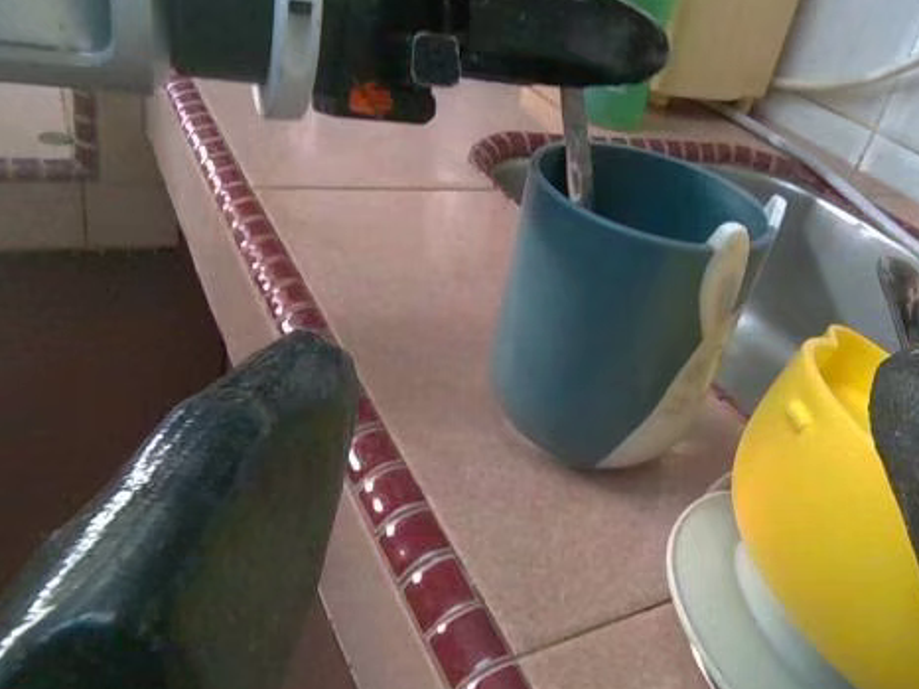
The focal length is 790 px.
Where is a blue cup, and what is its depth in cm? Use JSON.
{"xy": [628, 287], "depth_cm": 23.4}
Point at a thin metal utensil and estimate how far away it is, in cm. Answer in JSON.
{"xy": [578, 168], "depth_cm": 27.5}
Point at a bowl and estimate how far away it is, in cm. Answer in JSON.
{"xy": [821, 522], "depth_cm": 16.5}
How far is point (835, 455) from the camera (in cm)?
16.3
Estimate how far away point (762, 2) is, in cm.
72.9
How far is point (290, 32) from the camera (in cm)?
19.8
